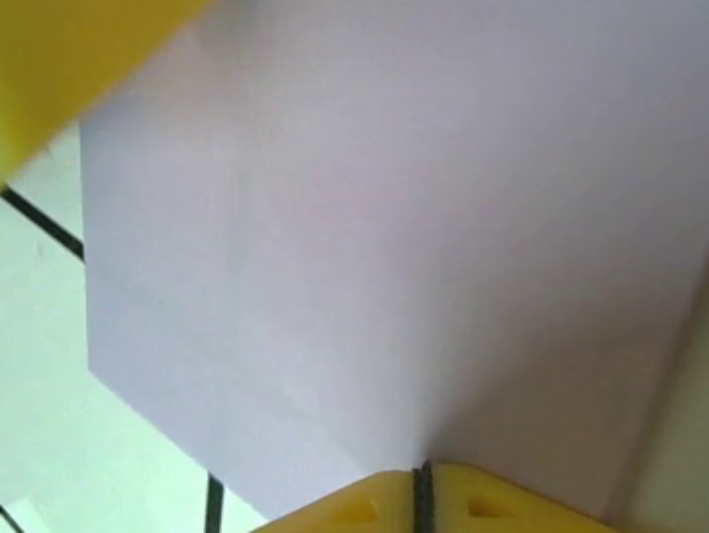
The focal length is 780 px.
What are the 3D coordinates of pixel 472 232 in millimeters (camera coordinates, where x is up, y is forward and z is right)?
(4, 81, 12)

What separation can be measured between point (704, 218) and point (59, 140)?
106 millimetres

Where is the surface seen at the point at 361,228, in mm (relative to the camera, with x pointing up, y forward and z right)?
(5, 91, 1)

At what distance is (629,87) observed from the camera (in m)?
0.064

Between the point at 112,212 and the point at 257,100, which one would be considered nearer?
the point at 257,100

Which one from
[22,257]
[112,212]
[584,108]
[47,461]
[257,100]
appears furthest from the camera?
[47,461]

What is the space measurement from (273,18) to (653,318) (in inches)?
2.13

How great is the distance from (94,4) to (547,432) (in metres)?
0.062

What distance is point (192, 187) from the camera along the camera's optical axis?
111 mm

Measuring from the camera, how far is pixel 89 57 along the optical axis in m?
0.071

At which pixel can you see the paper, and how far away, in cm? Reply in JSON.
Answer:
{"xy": [449, 144], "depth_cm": 7.9}

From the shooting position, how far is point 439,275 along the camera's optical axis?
8.6 cm

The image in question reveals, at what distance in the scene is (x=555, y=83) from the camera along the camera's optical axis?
2.72 inches

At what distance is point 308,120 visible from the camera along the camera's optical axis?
0.092 meters

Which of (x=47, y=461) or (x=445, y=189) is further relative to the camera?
(x=47, y=461)

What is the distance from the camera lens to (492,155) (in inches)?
2.99

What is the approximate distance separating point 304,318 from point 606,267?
4.5 cm

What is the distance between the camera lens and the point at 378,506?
0.269ft
